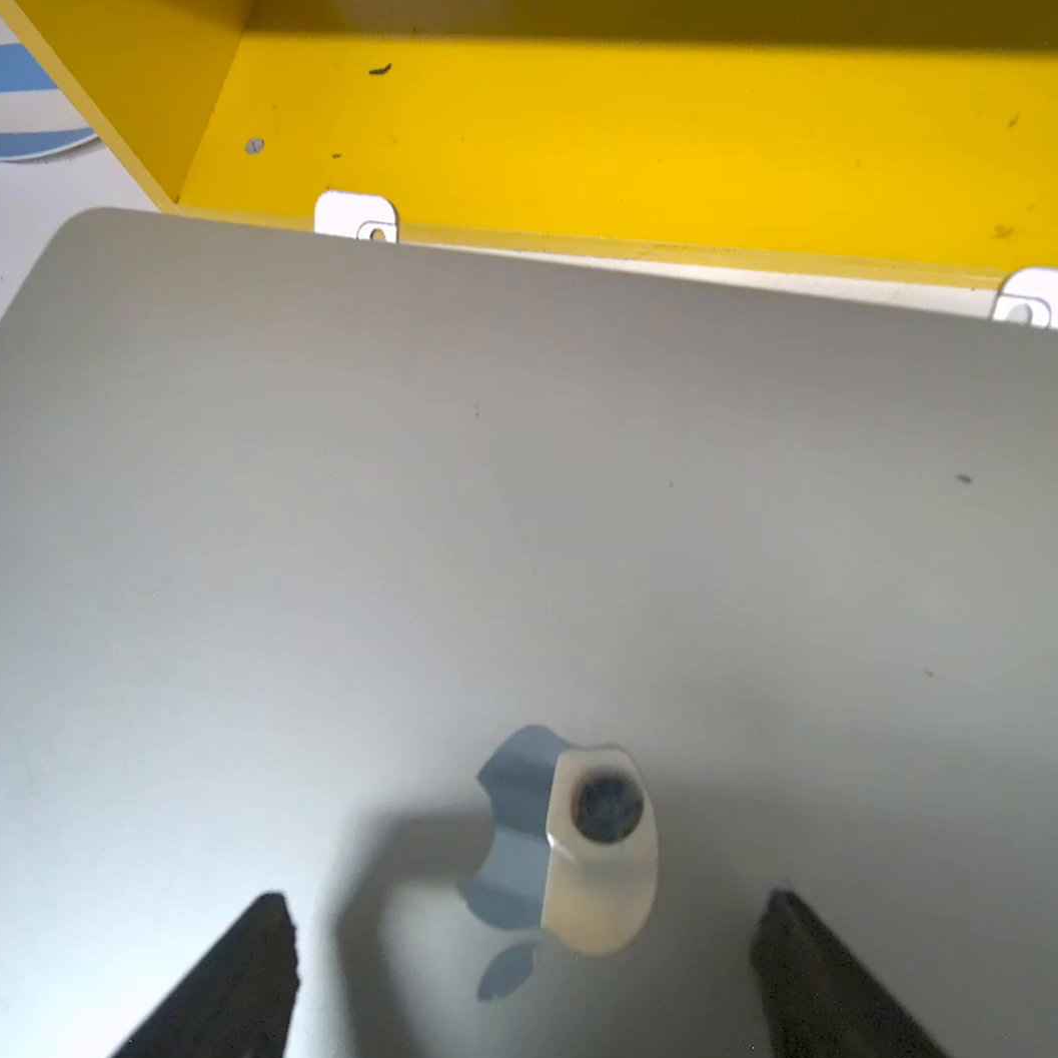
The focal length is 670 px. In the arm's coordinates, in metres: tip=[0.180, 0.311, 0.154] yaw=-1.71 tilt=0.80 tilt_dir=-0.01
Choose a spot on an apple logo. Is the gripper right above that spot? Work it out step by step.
Apple logo: pixel (512, 845)
Going straight down, the gripper lands at: (537, 917)
Gap right in the picture ~ -0.003 m
Gap up in the picture ~ 0.010 m
Picture right, in the arm's axes = (cos(yaw), sin(yaw)) = (cos(-1.71), sin(-1.71)) = (-0.139, -0.990)
Picture up, in the arm's axes = (-sin(yaw), cos(yaw)) = (0.990, -0.139)
Move = gap right * picture right + gap up * picture up = -0.003 * (-0.139, -0.990) + 0.010 * (0.990, -0.139) = (0.010, 0.002) m
Target = tip + move = (0.180, 0.311) + (0.010, 0.002) = (0.190, 0.313) m
Distance to move = sqrt(0.010**2 + 0.002**2) = 0.010 m
Lined up (within 0.02 m)? 0.010 < 0.02, so yes
